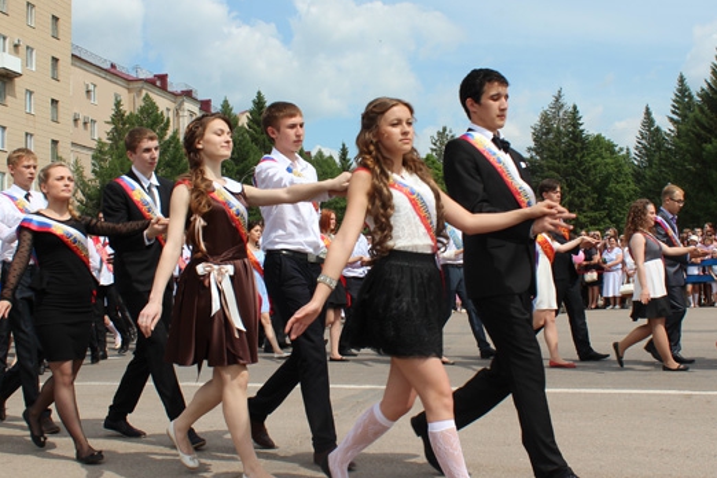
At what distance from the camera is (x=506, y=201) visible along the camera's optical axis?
4.69 metres

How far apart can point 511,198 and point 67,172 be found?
10.4 ft

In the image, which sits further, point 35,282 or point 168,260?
point 35,282

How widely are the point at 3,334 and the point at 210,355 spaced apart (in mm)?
5141

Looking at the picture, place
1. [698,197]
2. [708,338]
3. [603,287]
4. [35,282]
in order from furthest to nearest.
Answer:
[698,197] → [603,287] → [708,338] → [35,282]

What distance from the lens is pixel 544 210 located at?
13.8 ft

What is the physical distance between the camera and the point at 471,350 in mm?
12756

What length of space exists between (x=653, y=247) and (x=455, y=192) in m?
5.86

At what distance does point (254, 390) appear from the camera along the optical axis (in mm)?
8631

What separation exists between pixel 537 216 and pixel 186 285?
198 cm

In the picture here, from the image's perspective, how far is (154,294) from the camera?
4736 millimetres

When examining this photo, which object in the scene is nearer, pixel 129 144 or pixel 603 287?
pixel 129 144

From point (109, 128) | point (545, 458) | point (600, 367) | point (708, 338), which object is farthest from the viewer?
point (109, 128)

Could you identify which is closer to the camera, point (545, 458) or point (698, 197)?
point (545, 458)

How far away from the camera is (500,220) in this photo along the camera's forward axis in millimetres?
4330

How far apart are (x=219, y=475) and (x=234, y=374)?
750 millimetres

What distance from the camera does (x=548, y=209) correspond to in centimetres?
422

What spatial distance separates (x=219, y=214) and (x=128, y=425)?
7.71 ft

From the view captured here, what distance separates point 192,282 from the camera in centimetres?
496

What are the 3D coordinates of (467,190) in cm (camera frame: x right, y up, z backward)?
(57, 25, -465)

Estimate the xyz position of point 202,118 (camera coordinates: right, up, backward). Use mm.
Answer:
(-935, 721, -5359)

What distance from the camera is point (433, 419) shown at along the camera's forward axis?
414cm

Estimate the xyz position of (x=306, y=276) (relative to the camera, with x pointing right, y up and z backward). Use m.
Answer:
(-0.33, -0.24, -5.71)
